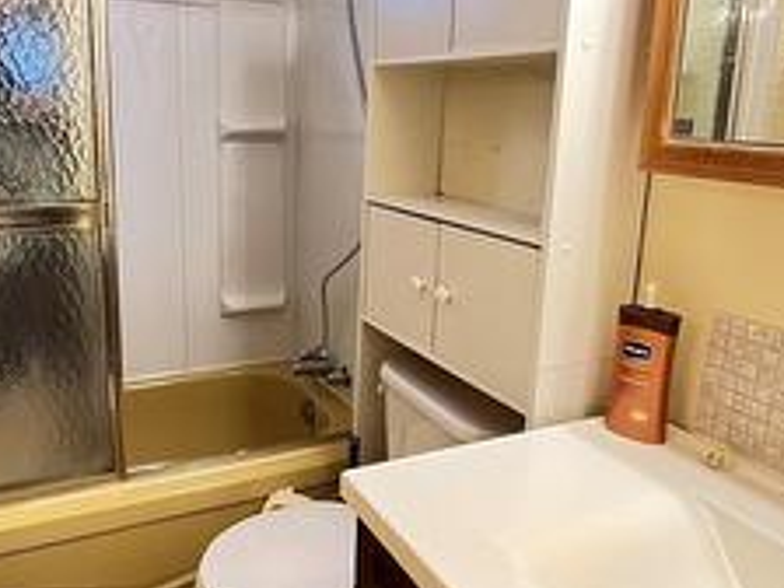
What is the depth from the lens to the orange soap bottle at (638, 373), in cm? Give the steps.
Opposite edges: (650, 304), (632, 440)
Real size across the view ~ 22.3 cm
Size in the image = sqrt((650 - 632)**2 + (440 - 304)**2) = 137 px
Focal length ~ 720 px
Depth = focal length * real size / size in the image = 720 * 22.3 / 137 = 117.2 cm
